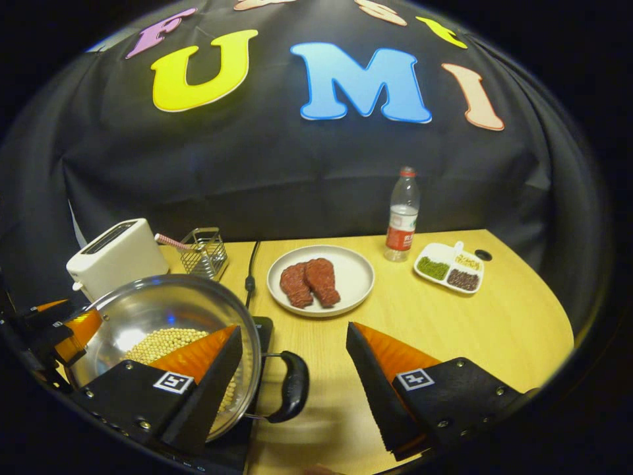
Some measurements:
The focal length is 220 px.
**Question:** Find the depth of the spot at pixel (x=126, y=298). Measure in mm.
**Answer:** 198 mm

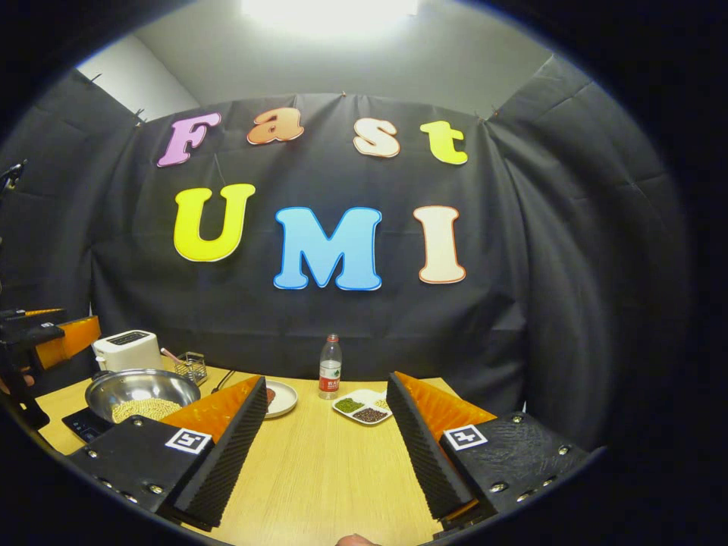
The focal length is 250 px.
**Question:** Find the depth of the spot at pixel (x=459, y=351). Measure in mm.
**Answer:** 759 mm

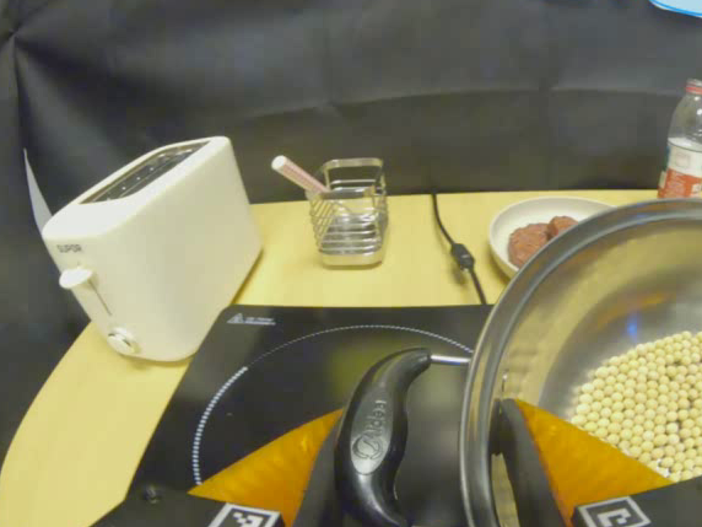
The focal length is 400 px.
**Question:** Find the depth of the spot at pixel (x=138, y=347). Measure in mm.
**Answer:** 352 mm

